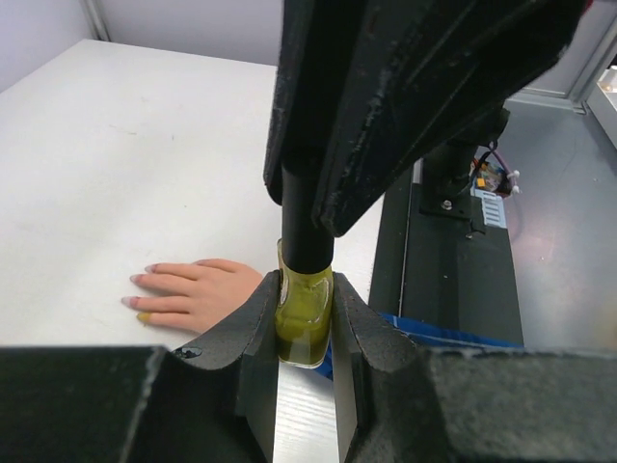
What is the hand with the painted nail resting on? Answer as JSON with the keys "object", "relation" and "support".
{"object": "hand", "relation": "on", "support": "white tabletop"}
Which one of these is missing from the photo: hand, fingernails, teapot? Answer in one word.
teapot
What's the distance from my viewpoint to the nails at column 128, row 301?
around 0.409 metres
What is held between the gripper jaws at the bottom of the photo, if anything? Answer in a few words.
a small yellow bottle
Which is further into the scene, the surface at column 178, row 145 or the surface at column 167, row 325?
the surface at column 178, row 145
What's the camera's distance to the surface at column 469, row 99?
around 0.100 metres
